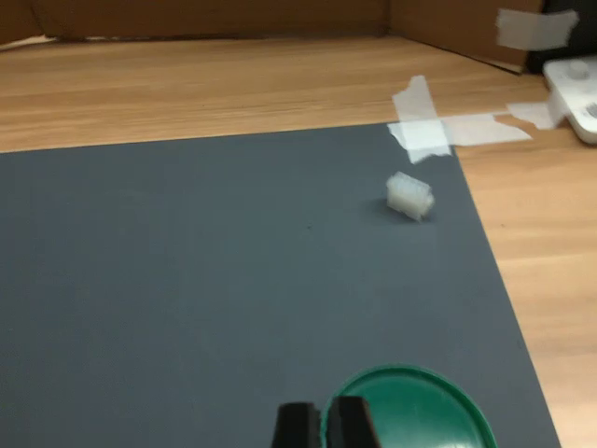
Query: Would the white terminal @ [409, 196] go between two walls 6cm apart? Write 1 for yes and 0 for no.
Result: 1
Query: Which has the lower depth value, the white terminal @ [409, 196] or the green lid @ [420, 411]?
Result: green lid
